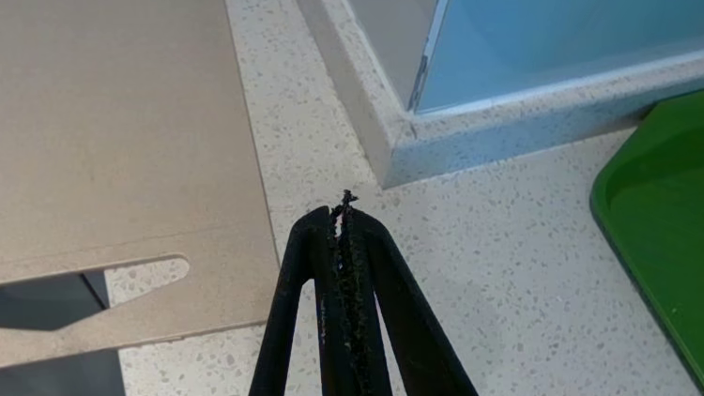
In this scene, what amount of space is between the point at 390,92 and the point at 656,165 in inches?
6.71

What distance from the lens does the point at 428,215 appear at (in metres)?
0.369

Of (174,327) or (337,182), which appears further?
(337,182)

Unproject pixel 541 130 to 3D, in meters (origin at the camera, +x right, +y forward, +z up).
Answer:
(0.111, 0.384, 0.040)

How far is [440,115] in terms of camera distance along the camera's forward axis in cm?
35.5

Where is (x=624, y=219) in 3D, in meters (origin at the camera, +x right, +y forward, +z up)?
(0.160, 0.379, -0.013)

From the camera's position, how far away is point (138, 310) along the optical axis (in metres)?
0.315

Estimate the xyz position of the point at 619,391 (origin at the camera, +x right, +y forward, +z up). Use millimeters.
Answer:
(136, 321, -100)

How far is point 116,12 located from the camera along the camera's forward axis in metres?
0.442

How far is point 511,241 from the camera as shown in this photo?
36.4cm

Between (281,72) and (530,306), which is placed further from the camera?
(281,72)

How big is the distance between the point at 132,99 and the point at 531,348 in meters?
0.293

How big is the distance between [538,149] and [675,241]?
95 millimetres

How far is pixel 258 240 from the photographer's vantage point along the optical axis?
34.9 cm

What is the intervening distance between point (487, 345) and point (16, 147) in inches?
12.40

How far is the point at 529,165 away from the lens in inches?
15.56

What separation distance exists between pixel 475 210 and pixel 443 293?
6.0 centimetres

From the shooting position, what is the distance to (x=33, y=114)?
1.276 ft

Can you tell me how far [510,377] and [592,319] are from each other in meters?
0.061

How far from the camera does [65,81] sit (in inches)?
15.95
